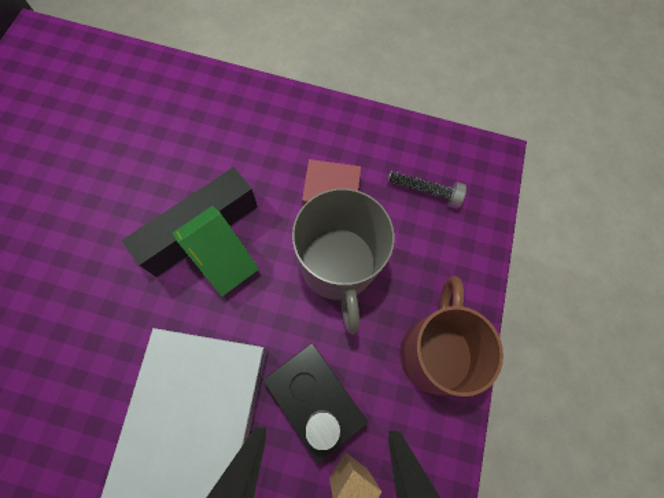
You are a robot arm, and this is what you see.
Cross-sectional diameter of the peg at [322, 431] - 1.1 inches
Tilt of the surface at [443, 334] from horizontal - 0°
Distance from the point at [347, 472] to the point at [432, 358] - 5.9 inches
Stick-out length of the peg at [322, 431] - 1.4 inches
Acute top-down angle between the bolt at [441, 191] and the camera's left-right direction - 16°
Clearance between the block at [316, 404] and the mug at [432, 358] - 2.4 inches
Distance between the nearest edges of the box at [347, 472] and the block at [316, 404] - 0.5 inches
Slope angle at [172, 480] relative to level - 0°
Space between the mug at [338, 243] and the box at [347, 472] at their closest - 4.2 inches
